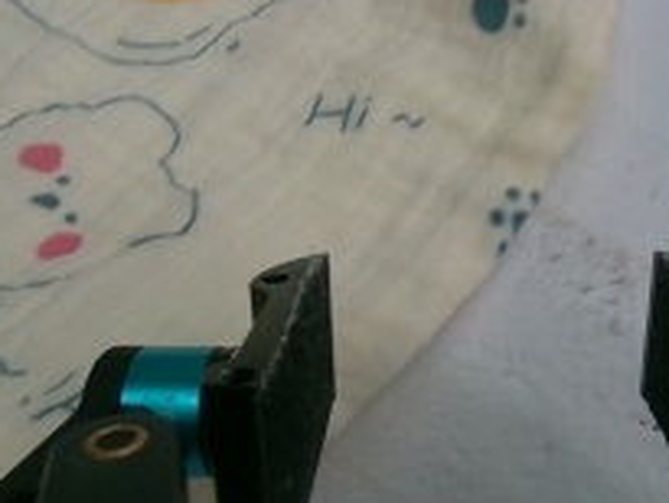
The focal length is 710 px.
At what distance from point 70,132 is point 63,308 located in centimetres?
4.5

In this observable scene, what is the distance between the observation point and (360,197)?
151mm

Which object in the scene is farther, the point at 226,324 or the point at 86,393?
the point at 226,324

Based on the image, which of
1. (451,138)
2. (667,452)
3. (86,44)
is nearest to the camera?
(667,452)

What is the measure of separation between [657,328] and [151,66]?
0.429 feet

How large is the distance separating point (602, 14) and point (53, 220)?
142mm

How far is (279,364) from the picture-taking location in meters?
0.08

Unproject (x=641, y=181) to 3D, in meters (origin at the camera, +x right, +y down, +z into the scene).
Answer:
(0.068, -0.016, 0.150)

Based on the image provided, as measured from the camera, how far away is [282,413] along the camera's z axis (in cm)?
7.7

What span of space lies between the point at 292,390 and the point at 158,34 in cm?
12.8

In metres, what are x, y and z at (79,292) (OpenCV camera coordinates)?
(-0.048, 0.008, 0.141)

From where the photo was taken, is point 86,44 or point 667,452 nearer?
point 667,452

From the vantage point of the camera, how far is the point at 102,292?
14.1 cm

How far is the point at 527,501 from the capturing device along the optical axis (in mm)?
114

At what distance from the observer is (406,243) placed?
0.472 ft

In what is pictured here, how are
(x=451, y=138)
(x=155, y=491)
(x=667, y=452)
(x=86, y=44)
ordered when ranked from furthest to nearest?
(x=86, y=44) > (x=451, y=138) > (x=667, y=452) > (x=155, y=491)

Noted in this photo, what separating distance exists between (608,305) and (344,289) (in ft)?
0.17

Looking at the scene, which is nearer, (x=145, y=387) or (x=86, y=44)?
(x=145, y=387)

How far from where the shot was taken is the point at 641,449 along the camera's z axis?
117 millimetres

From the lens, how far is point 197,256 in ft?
0.47

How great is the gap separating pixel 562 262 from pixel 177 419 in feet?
0.30

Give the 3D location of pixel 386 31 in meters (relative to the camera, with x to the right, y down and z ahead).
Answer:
(0.014, -0.055, 0.181)

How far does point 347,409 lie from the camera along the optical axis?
125 mm
